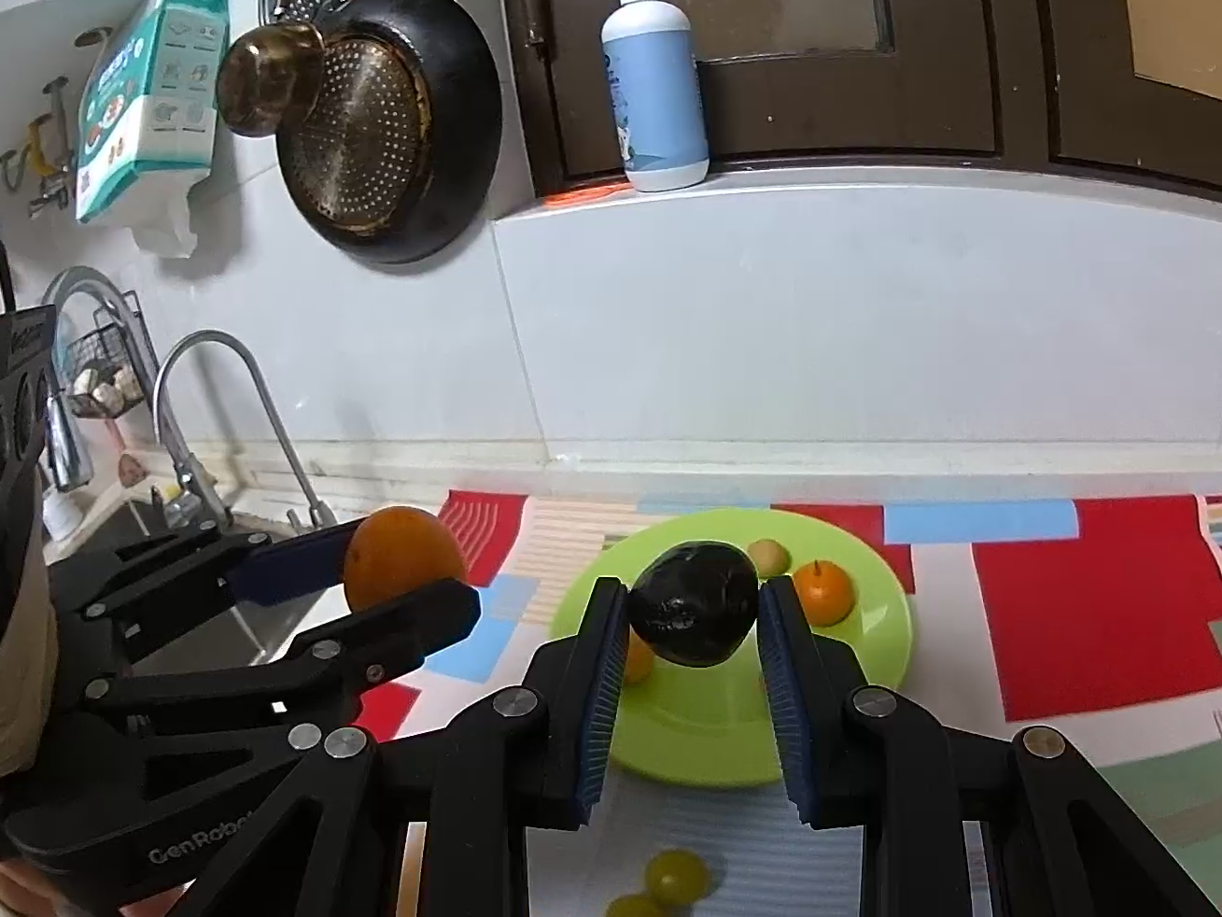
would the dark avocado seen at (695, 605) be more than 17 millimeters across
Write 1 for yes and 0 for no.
1

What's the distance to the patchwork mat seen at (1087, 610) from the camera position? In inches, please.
roughly 11.9 inches

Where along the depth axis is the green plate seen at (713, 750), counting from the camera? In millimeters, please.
roughly 264 millimeters

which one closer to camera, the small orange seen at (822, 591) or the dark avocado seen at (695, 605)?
the dark avocado

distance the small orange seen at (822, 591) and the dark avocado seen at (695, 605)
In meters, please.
roughly 0.238 meters

